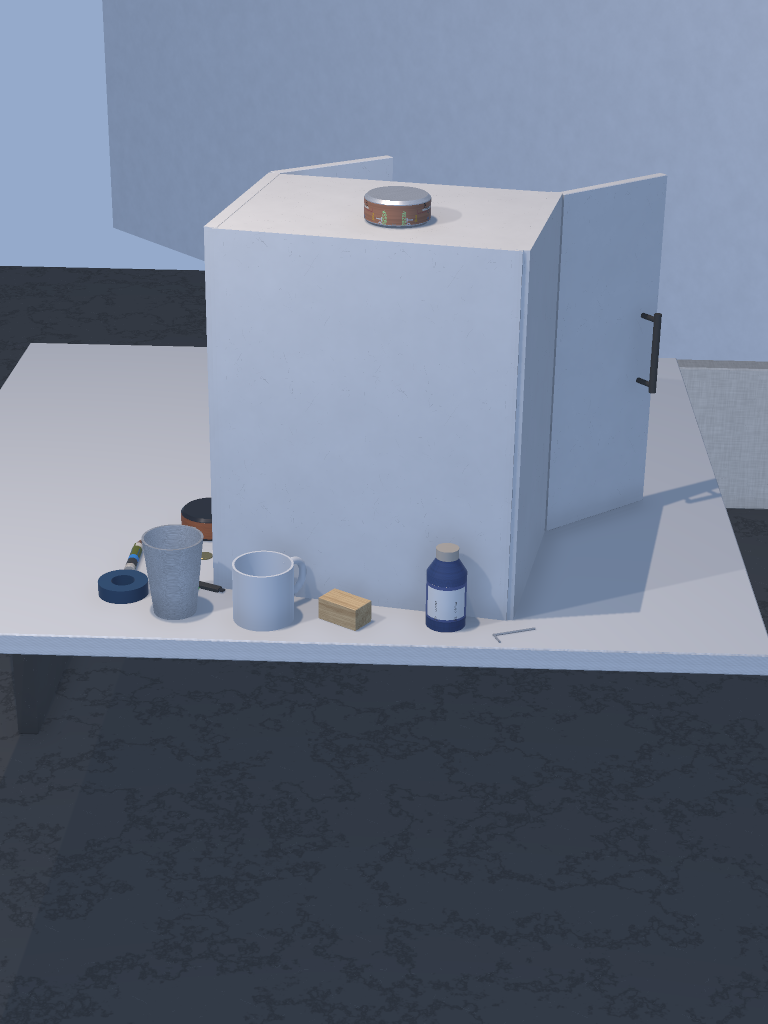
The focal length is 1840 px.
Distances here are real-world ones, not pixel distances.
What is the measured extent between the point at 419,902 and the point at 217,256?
1.498m

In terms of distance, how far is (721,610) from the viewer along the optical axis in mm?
2461

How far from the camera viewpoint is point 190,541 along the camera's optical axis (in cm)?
243.2

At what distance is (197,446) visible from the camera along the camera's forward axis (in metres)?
2.971

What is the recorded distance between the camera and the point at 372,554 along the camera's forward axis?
2431 millimetres

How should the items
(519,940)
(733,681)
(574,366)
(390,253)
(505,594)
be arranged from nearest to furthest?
(390,253) → (505,594) → (574,366) → (519,940) → (733,681)

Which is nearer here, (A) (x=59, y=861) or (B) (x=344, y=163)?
(B) (x=344, y=163)

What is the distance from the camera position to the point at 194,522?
103.53 inches

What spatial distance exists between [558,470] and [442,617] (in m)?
0.376

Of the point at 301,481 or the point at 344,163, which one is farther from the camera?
the point at 344,163

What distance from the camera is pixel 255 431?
2398mm

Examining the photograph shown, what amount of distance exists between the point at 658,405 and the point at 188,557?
1.101m

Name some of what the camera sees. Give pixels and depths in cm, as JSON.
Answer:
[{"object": "bottle", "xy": [446, 590], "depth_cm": 236.8}, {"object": "mug", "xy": [265, 589], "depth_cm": 236.5}]

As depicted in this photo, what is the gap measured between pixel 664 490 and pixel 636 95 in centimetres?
272.3

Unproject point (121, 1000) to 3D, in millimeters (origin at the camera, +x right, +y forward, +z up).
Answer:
(-442, 3100, -823)

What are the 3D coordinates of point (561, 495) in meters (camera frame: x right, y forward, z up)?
(0.258, 2.675, 0.024)

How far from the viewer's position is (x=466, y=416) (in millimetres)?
2324

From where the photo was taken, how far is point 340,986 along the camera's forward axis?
314.1cm
